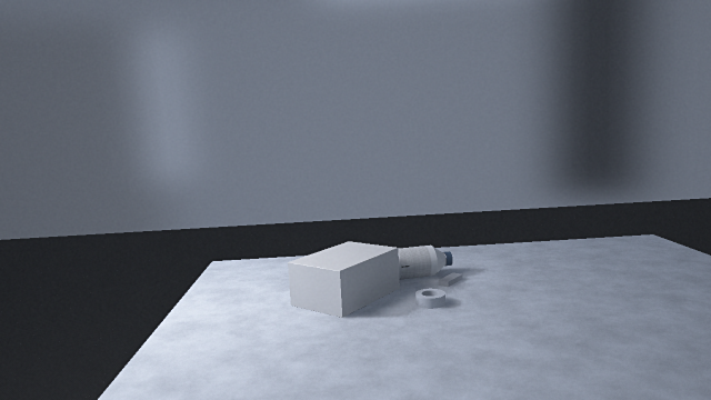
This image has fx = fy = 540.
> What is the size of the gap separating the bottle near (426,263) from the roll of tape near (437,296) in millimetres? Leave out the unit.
104
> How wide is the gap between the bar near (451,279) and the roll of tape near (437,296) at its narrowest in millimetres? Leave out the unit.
72
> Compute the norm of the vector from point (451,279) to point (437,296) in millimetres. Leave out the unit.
128
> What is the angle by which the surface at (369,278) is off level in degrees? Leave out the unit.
90
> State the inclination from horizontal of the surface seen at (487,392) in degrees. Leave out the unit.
0
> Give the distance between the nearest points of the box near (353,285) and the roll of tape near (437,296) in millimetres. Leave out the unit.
68
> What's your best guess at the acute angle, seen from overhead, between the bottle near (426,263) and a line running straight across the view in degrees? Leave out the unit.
13
